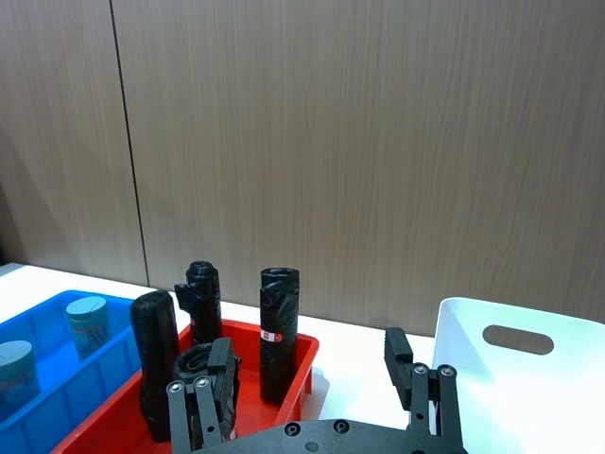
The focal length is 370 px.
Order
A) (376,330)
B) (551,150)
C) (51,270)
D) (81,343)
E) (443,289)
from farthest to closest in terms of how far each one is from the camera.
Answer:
1. (51,270)
2. (376,330)
3. (443,289)
4. (81,343)
5. (551,150)

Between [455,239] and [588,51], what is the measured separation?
26.9 centimetres

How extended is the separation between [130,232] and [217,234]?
0.192m

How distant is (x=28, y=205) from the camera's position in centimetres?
77.6

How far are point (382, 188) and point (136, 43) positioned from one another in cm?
45.8

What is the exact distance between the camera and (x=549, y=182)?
475mm

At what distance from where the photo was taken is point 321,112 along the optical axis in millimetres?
541

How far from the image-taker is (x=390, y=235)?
1.850 feet

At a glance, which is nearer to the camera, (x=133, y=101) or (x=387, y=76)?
(x=387, y=76)

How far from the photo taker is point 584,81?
0.432 m

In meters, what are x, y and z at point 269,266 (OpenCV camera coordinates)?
(-0.054, 0.067, 0.648)

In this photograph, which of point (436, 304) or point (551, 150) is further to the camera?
point (436, 304)

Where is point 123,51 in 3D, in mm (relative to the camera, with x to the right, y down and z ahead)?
(-292, -290, 608)

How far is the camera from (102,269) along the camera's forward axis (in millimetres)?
772

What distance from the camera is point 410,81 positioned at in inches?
19.37

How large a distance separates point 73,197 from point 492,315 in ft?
2.508

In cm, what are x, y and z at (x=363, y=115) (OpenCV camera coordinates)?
(8.8, -15.7, 52.4)

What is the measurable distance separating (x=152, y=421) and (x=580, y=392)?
489 mm

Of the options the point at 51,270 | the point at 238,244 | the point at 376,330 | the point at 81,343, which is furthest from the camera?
the point at 51,270

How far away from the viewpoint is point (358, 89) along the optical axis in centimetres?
51.5

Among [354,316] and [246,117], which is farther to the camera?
[354,316]

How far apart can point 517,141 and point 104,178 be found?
0.687 meters

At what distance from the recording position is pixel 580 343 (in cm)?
43.2
